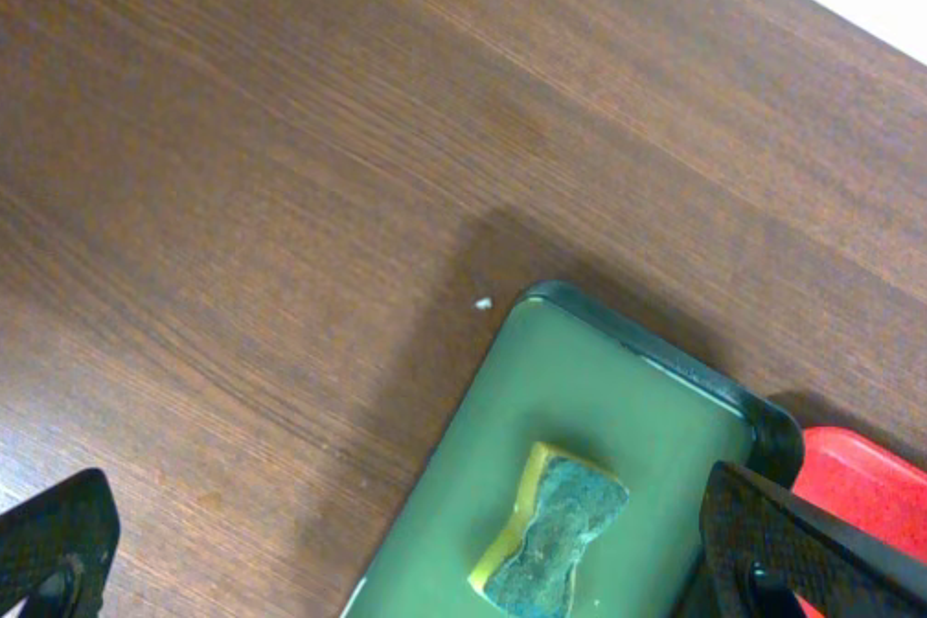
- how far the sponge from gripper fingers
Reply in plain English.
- Approximately 27.5 cm.
